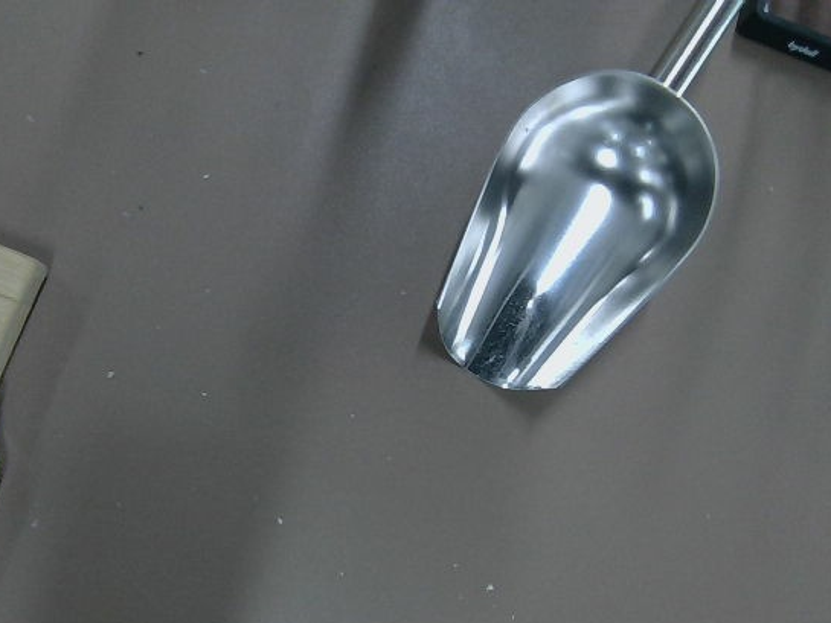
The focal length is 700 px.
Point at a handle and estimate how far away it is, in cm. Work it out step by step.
Position in the image: (686, 54)
Endpoints: (680, 28), (713, 50)
Size in pixels = √((713 - 680)² + (50 - 28)²) = 40 px
Physical size ≈ 1.8 cm
Distance = focal length · physical size / size in pixels = 700 · 1.8 / 40 = 31.5 cm
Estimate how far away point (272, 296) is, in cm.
33.5
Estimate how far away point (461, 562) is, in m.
0.331
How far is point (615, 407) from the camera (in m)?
0.344
